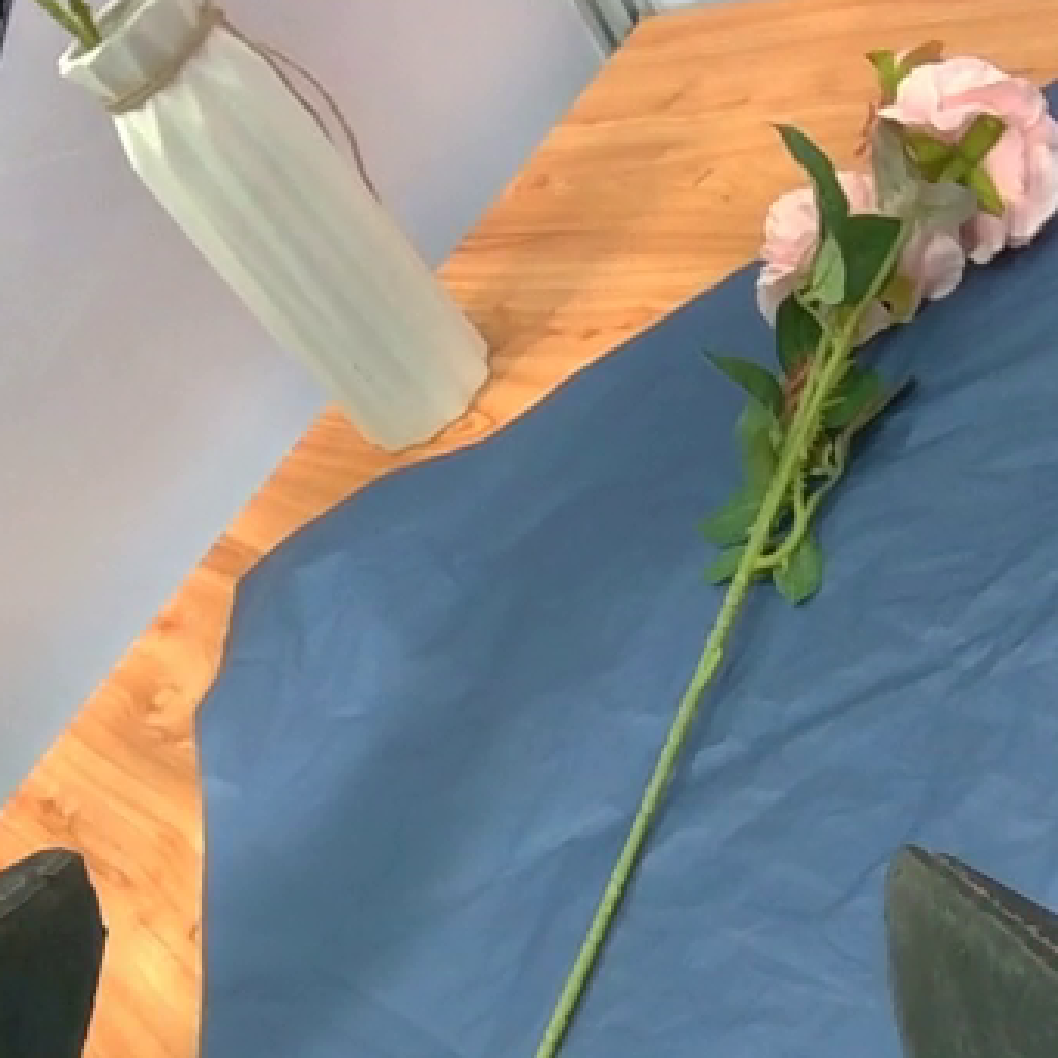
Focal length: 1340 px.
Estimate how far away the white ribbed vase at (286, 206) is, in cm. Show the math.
Physical size ≈ 8.2 cm
Edges: (215, 266), (349, 155)
Size in the image = √((349 − 215)² + (266 − 155)²) = 174 px
Depth = focal length × physical size / size in the image = 1340 × 8.2 / 174 = 63.1 cm
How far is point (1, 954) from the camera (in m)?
0.121
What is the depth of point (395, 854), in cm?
52.5
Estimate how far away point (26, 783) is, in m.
0.736
